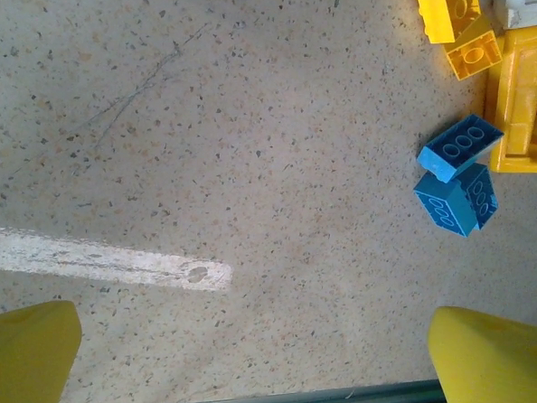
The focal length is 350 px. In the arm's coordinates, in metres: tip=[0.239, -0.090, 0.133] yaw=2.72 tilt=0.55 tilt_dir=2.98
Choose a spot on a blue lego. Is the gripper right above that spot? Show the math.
Blue lego: pixel (449, 154)
Spot straight below the gripper: (139, 192)
Gap right in the image ≈ 0.247 m
Gap up in the image ≈ -0.003 m
Image right, in the arm's axes = (cos(yaw), sin(yaw)) = (cos(2.72), sin(2.72)) = (-0.912, 0.409)
Image up, in the arm's axes = (-sin(yaw), cos(yaw)) = (-0.409, -0.912)
Move = gap right × image right + gap up × image up = 0.247 × (-0.912, 0.409) + (-0.003) × (-0.409, -0.912) = (-0.224, 0.104) m
New position = tip + move = (0.239, -0.090) + (-0.224, 0.104) = (0.015, 0.014) m
Distance to move = √((-0.224)² + 0.104²) = 0.247 m
Lined up (within 0.02 m)? 0.247 ≥ 0.02, so no
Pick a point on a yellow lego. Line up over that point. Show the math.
Yellow lego: pixel (449, 8)
Spot straight below the gripper: (139, 192)
Gap right in the image ≈ 0.209 m
Gap up in the image ≈ 0.101 m
Image right, in the arm's axes = (cos(yaw), sin(yaw)) = (cos(2.72), sin(2.72)) = (-0.912, 0.409)
Image up, in the arm's axes = (-sin(yaw), cos(yaw)) = (-0.409, -0.912)
Move = gap right × image right + gap up × image up = 0.209 × (-0.912, 0.409) + 0.101 × (-0.409, -0.912) = (-0.232, -0.007) m
New position = tip + move = (0.239, -0.090) + (-0.232, -0.007) = (0.007, -0.097) m
Distance to move = √((-0.232)² + (-0.007)²) = 0.232 m
Already lined up (within 0.02 m)? 0.232 ≥ 0.02, so no
